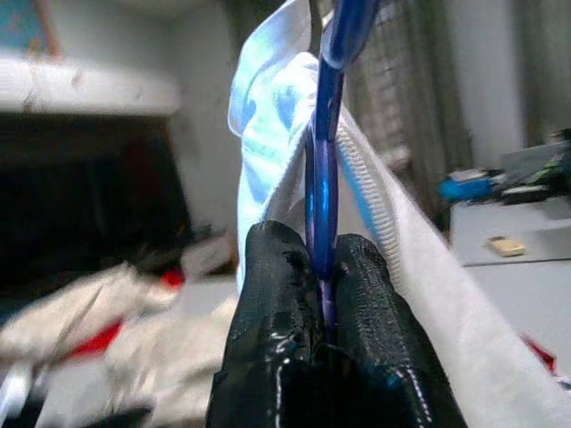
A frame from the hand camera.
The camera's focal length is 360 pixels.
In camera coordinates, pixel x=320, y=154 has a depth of 9.0 cm.
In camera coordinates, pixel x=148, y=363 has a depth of 58.6 cm.
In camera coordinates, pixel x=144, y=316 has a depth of 98.6 cm.
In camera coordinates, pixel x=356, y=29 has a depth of 6.3 cm.
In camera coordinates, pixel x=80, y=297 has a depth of 94.3 cm.
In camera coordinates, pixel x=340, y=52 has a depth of 6.7 cm.
